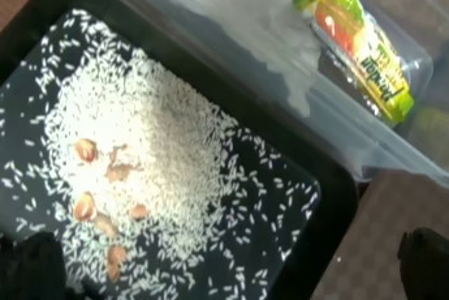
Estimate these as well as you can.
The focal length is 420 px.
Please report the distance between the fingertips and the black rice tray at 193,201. About 23 cm.
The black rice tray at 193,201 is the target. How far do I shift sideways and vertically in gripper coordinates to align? 3 cm to the left and 13 cm down.
